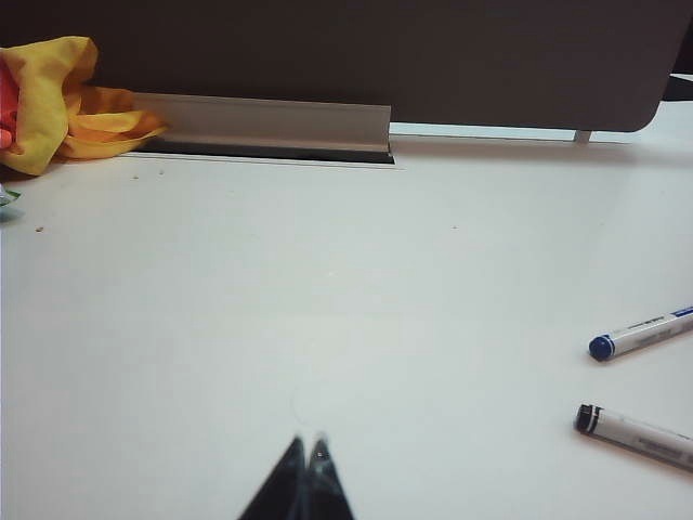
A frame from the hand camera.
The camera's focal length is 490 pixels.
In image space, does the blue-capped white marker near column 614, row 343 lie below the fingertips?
No.
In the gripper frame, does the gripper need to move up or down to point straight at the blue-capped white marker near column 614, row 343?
Down.
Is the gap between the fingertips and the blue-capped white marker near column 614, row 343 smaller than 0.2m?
No.
